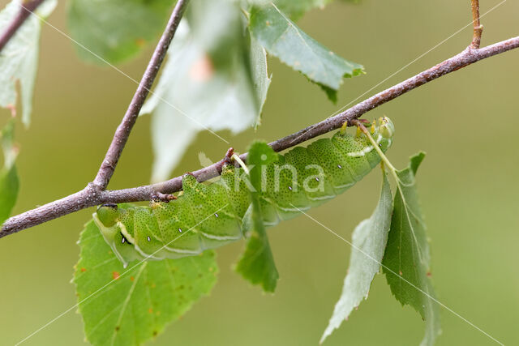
Give the depth of pixel (300, 184) relative to the camera. Answer in a sentence.
It's about 151 millimeters away.
Give the depth of the leaf stem seen at (377, 149) relative to the camera. Answer in a sentence.
It's about 128 millimeters away.
Give the depth of the green leaf seen at (364, 258) relative to the camera. Answer in a sentence.
It's about 130 millimeters away.
Give the depth of pixel (237, 51) relative to the camera. Answer in a sentence.
It's about 83 millimeters away.
